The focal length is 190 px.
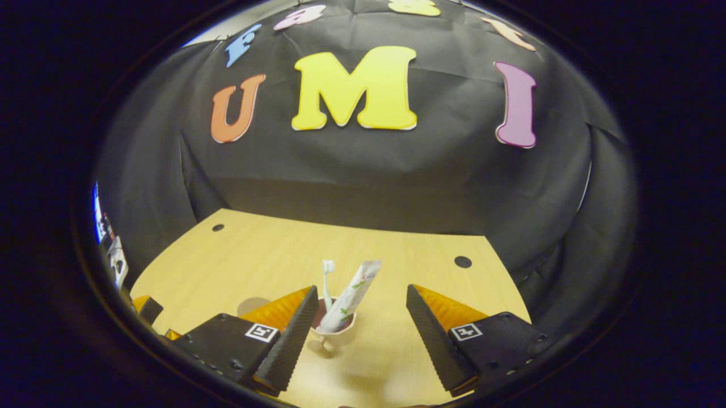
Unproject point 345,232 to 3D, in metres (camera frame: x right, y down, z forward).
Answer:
(-0.068, 0.085, 0.586)

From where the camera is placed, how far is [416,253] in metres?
0.487

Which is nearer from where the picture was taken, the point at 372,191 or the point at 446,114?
the point at 446,114

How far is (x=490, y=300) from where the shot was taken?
0.959 feet

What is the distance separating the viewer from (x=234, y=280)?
0.329 meters

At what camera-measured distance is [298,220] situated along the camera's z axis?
2.060ft

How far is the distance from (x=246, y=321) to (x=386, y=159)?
1.525 ft

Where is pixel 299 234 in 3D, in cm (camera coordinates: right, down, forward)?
(-21.8, 9.6, 55.9)

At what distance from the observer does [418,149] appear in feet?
1.401

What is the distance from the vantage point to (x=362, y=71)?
361mm

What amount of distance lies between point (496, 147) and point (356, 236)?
511mm

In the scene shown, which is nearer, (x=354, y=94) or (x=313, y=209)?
(x=354, y=94)

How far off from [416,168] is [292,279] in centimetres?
44.5

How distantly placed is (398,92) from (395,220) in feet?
1.399

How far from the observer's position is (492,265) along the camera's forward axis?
0.406 metres

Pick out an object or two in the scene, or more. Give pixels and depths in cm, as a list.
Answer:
- cup (336, 338): 19.5 cm

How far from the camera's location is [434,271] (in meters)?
0.412

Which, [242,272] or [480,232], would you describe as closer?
[242,272]
